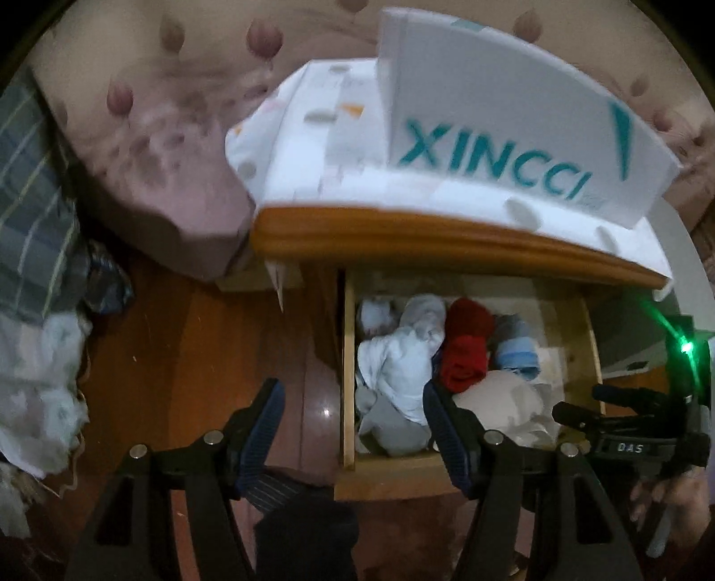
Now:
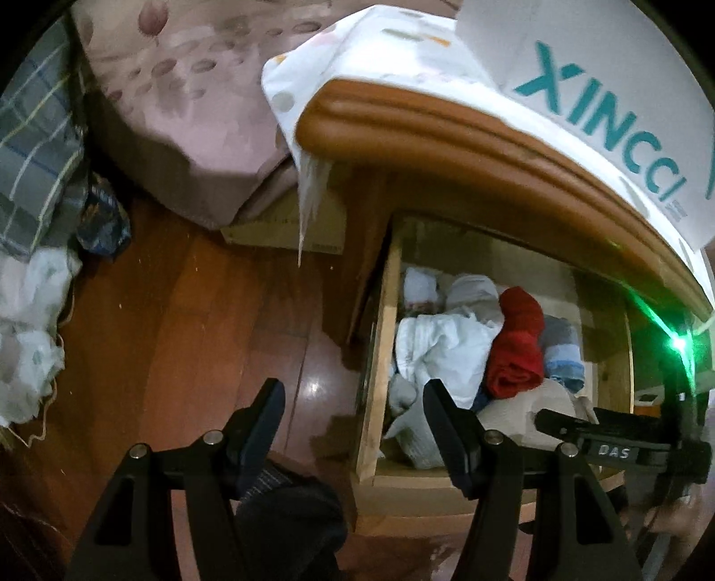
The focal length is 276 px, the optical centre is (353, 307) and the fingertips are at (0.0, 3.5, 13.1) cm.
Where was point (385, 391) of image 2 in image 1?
[352, 398]
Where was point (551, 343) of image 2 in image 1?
[502, 340]
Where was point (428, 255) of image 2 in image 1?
[388, 282]
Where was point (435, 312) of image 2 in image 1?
[387, 333]
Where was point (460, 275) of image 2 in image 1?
[412, 296]
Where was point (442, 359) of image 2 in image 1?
[391, 369]
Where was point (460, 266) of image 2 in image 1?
[419, 285]
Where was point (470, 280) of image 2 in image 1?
[418, 301]
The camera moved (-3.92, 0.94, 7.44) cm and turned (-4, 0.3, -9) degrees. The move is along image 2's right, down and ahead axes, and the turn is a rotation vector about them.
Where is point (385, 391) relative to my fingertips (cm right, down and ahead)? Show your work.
In image 1: (352, 398)
Lens distortion: small
Without the rotation = (352, 398) rotated by (4, -0.3, 9) degrees = (338, 376)
Disparity in x = 338 − 385 = -47 px
Pixels from centre = 338 − 353 = -15 px
Depth = (focal length × move right − pixels from centre × move ahead) ÷ disparity = (276 × (-3.92) − (-15) × 7.44) ÷ (-47) = (-1081.92 − (-111.6)) ÷ (-47) = -970.32 ÷ (-47) = 20.6 cm
Right of the camera ≈ 2.4 cm
Down from the camera ≈ 6.5 cm
From the fingertips = (right, down, depth) − fingertips = (2.4, 6.5, 20.6) − (0.0, 3.5, 13.1) = (2.4, 3.0, 7.5) cm
Would the fingertips close on that exact spot? no
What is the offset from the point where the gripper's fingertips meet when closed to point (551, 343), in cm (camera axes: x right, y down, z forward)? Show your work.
In image 1: (502, 340)
Lens distortion: too large to triangulate
Estimated depth ≈ 25.0 cm
Right of the camera ≈ 22.1 cm
Down from the camera ≈ 4.1 cm
From the fingertips = (right, down, depth) − fingertips = (22.1, 4.1, 25.0) − (0.0, 3.5, 13.1) = (22.1, 0.6, 11.9) cm
Would the fingertips close on that exact spot? no
